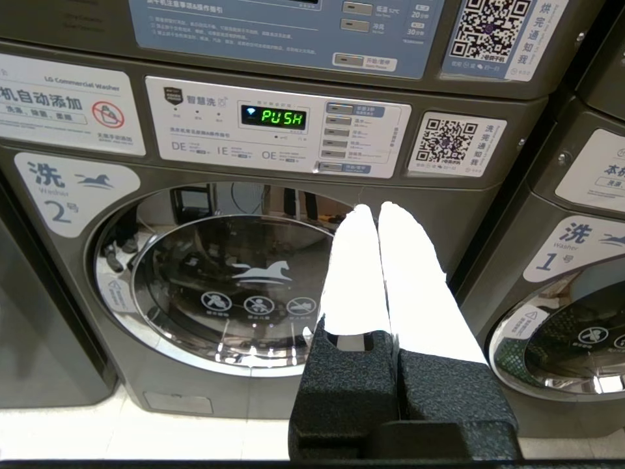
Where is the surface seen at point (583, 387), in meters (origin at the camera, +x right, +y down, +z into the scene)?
(0.601, 0.341, 0.895)

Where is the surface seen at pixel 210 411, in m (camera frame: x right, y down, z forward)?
(-0.259, 0.453, 1.103)

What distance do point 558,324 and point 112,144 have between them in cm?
76.7

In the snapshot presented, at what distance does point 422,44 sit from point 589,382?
0.869 metres

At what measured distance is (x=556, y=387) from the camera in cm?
89.1

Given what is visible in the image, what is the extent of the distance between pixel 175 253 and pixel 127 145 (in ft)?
0.693

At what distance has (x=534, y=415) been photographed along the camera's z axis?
1.037 metres

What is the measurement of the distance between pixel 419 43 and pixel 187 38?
0.722ft

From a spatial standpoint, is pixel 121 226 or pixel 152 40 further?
pixel 121 226

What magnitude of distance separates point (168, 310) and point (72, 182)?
30.8 cm

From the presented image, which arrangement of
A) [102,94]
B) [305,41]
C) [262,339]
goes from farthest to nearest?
[262,339]
[102,94]
[305,41]

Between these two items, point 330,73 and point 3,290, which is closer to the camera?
point 330,73

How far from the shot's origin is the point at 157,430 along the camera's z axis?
112.5 cm

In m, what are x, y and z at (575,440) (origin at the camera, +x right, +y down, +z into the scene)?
(0.761, 0.596, 1.166)

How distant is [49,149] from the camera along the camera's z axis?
0.517 m

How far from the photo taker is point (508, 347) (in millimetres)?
798

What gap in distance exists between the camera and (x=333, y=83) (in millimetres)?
438

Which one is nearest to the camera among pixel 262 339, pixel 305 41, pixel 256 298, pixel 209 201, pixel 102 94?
pixel 305 41

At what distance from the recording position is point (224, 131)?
481mm

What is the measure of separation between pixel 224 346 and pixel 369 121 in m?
0.578

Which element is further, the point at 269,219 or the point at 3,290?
the point at 3,290

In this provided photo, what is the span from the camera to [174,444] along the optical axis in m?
1.108

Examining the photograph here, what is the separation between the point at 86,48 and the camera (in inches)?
16.52
